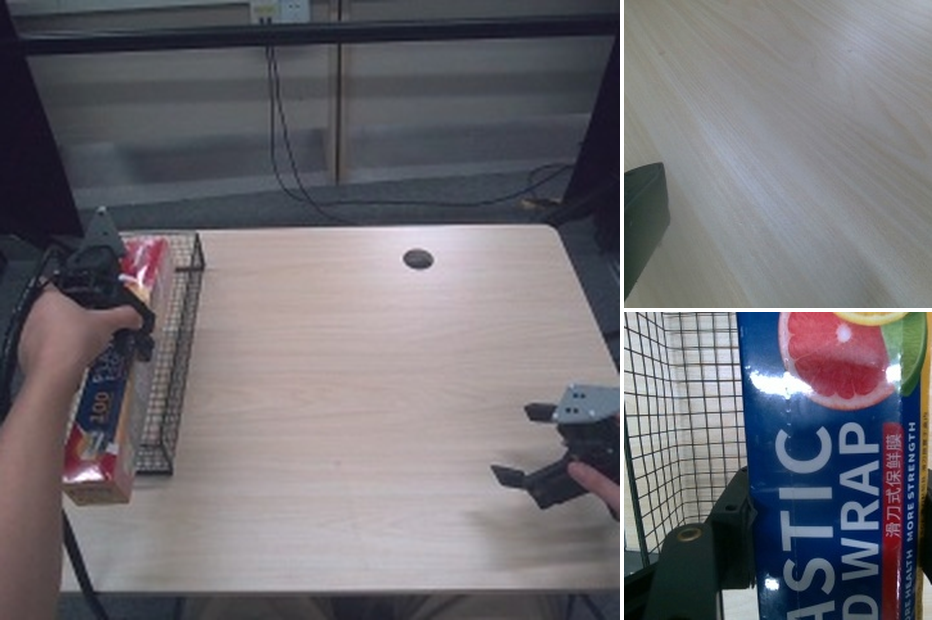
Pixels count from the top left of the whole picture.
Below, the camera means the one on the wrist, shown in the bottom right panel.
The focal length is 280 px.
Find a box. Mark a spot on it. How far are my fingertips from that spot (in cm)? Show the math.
Where the fingertips would meet: at (830, 484), depth ≈ 11.4 cm
Box: at (835, 473), depth ≈ 7.2 cm
Ahead = object depth − fingertip depth = 7.2 − 11.4 = -4.2 cm
Right of the fingertips ≈ -0.2 cm
Down from the fingertips ≈ -0.6 cm
Straight-line distance = √(ahead² + right² + down²) = √((-4.2)² + (-0.2)² + (-0.6)²) = 4.2 cm
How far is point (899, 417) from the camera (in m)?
0.07
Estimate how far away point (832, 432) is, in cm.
7.0
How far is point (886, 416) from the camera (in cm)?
6.9
